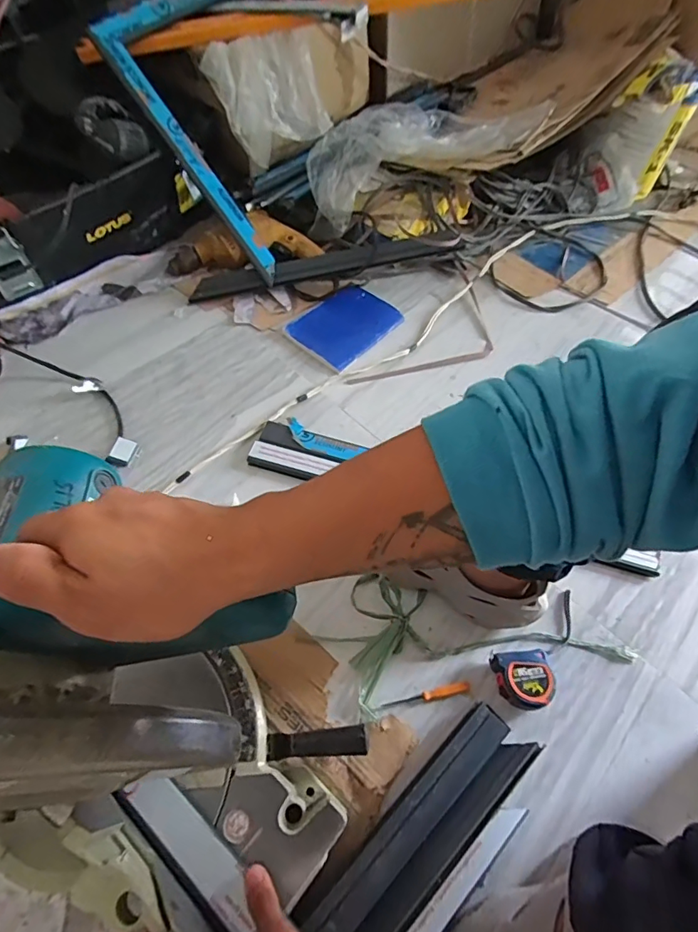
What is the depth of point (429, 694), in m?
0.60
